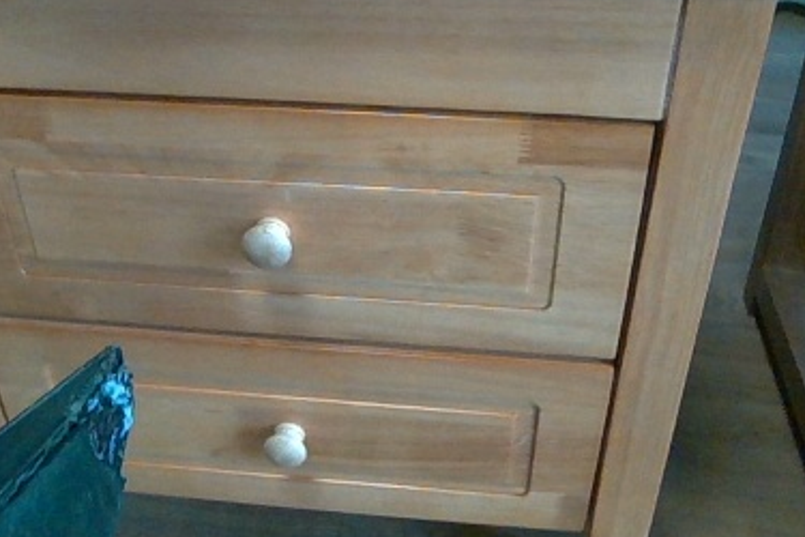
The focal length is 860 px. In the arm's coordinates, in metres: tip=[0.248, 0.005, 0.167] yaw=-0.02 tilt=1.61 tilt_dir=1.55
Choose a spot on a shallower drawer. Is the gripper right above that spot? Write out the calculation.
Shallower drawer: at (355, 424)
Spot straight below the gripper: below the image
Offset right in the image ≈ -0.039 m
Offset up in the image ≈ 0.315 m
Image right, in the arm's axes = (cos(yaw), sin(yaw)) = (cos(-0.02), sin(-0.02)) = (1.000, -0.020)
Image up, in the arm's axes = (-sin(yaw), cos(yaw)) = (0.020, 1.000)
Move = offset right * image right + offset up * image up = -0.039 * (1.000, -0.020) + 0.315 * (0.020, 1.000) = (-0.033, 0.316) m
New position = tip + move = (0.248, 0.005) + (-0.033, 0.316) = (0.215, 0.321) m
Distance to move = sqrt((-0.033)^2 + 0.316^2) = 0.318 m
Lined up (within 0.02 m)? 0.318 >= 0.02, so no
